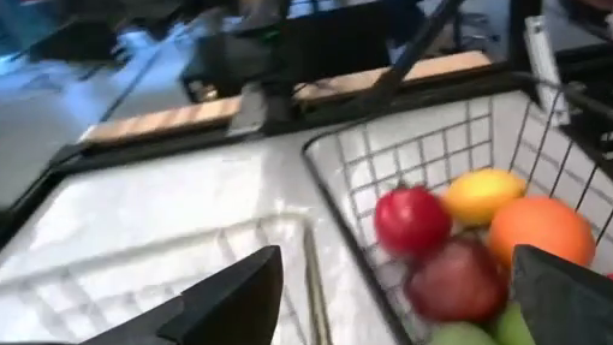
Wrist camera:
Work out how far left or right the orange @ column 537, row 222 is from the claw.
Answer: Right 0.121m
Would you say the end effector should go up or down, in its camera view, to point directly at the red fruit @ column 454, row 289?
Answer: Down
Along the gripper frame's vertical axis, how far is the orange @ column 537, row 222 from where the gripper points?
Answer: Down 0.062m
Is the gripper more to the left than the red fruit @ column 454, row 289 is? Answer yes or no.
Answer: Yes
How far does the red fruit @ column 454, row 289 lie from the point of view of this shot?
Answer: Approximately 0.278m
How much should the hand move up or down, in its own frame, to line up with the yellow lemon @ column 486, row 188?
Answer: Down 0.061m
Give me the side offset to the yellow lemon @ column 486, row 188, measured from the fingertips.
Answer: Right 0.106m
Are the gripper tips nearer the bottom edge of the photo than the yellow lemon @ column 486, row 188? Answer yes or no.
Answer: Yes
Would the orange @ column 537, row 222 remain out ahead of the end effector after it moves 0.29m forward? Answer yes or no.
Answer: No
